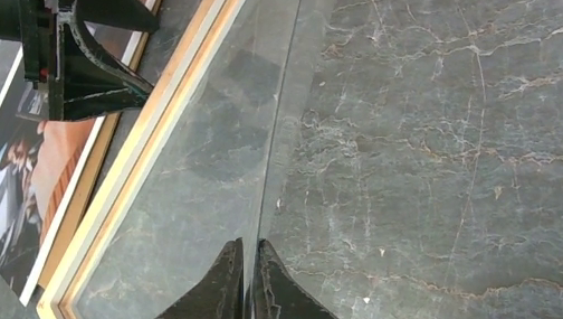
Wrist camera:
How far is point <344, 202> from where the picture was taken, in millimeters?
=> ~255 millimeters
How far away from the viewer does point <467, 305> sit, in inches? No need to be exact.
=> ~8 inches
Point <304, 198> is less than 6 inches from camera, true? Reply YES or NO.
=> NO
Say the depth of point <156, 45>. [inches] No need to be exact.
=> ~17 inches
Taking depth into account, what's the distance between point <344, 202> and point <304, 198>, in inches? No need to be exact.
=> ~1 inch
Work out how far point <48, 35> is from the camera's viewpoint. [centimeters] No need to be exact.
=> ~31 centimeters
